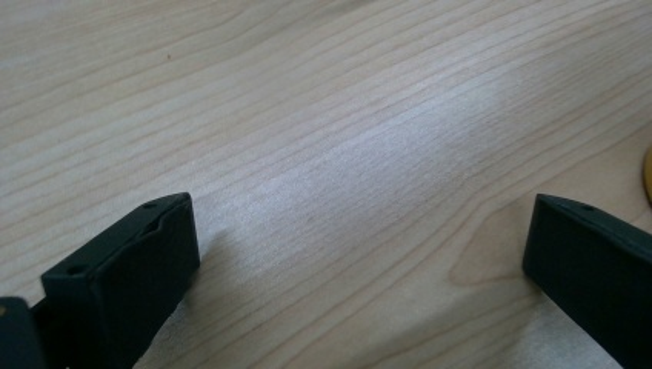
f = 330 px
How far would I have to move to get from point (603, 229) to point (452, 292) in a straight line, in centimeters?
4.2 cm
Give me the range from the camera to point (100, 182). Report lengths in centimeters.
11.0 cm
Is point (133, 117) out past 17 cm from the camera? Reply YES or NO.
NO
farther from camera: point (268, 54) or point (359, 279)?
point (268, 54)
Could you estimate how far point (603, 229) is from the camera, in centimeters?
6.5 cm
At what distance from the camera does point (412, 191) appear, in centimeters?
10.8 cm
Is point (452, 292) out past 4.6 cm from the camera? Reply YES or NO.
YES
